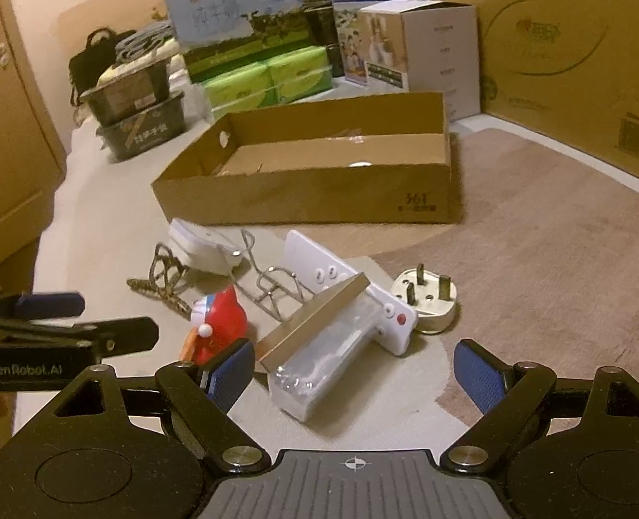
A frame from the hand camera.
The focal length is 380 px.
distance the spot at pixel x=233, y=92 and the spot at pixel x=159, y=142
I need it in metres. Just about 0.195 m.
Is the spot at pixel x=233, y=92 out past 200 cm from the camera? No
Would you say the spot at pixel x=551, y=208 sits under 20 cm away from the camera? No
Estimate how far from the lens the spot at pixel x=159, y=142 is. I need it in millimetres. I'd estimate 730 mm.
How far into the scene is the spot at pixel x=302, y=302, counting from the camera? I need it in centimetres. I'd estimate 32.2 cm.
